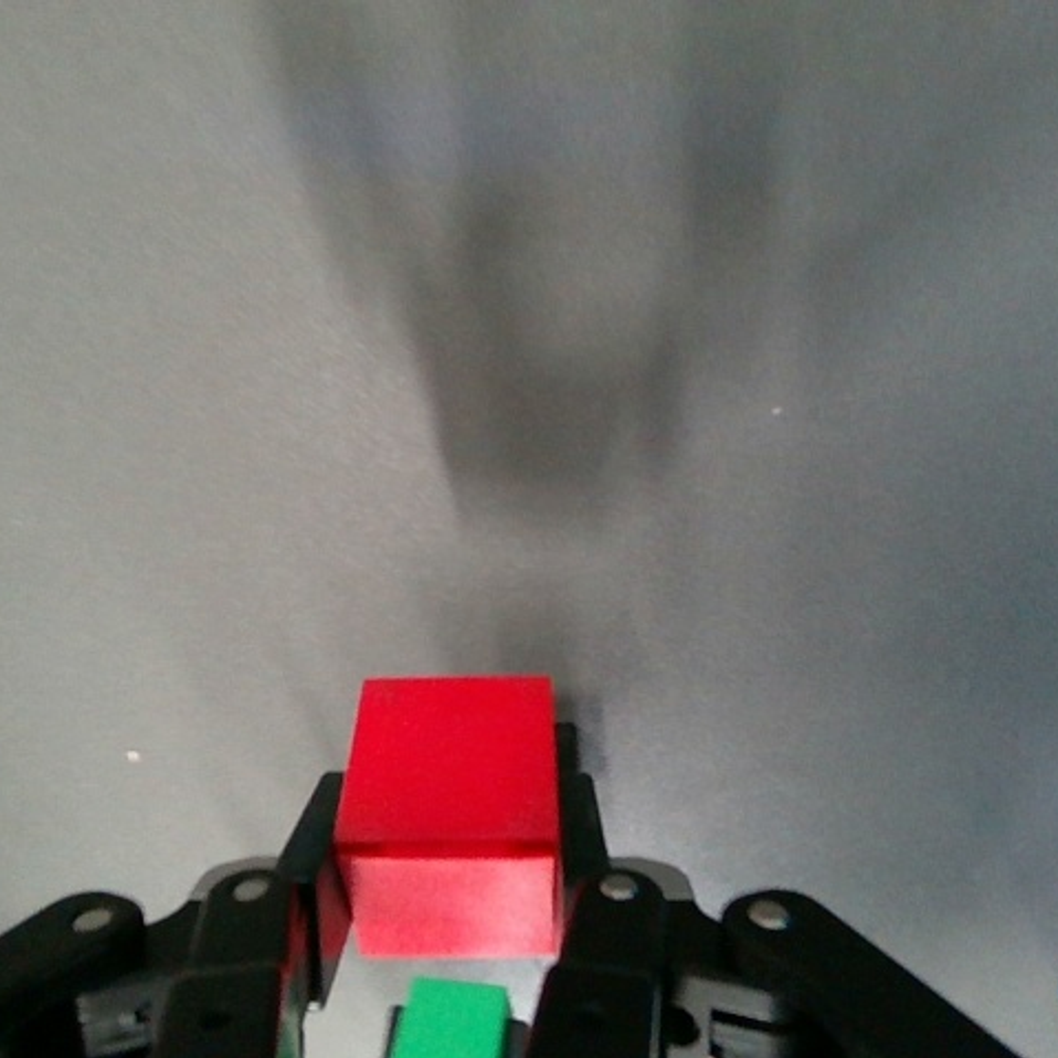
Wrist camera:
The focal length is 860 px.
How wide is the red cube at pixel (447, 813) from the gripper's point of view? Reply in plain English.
Around 3.5cm across.
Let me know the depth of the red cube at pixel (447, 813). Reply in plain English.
Somewhere near 13.3cm.
